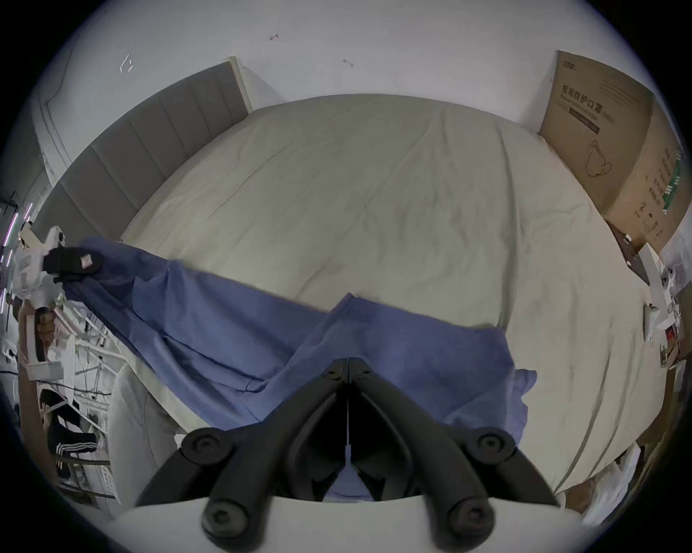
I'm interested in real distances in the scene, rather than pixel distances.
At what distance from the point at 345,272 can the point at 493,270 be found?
17.9 cm

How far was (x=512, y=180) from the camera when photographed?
287 mm

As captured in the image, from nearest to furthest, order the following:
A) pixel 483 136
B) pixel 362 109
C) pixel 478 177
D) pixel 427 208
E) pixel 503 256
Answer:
1. pixel 503 256
2. pixel 427 208
3. pixel 478 177
4. pixel 483 136
5. pixel 362 109

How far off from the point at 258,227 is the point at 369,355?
0.23m

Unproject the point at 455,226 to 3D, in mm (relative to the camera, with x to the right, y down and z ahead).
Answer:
(145, -67, 241)

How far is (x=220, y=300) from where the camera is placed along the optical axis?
0.22 meters

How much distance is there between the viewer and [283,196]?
0.31m

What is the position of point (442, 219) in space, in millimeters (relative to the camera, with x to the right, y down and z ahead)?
(130, -77, 249)

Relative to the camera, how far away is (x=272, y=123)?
566 millimetres

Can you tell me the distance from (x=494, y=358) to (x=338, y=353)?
0.15 m

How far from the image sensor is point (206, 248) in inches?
10.83

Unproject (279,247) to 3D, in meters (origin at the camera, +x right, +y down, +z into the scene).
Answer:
(-0.086, -0.038, 0.254)

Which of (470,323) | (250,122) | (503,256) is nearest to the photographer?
(470,323)

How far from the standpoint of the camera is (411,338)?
0.590 feet

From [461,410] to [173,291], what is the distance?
0.39m

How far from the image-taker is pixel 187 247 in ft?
0.94

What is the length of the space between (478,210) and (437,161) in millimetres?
139

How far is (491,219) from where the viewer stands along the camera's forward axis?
24.2cm

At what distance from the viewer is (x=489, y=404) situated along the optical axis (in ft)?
0.44

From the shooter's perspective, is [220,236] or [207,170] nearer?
[220,236]

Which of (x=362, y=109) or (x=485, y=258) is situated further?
(x=362, y=109)

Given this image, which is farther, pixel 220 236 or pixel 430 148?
pixel 430 148

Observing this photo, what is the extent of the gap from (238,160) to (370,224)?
1.381 ft
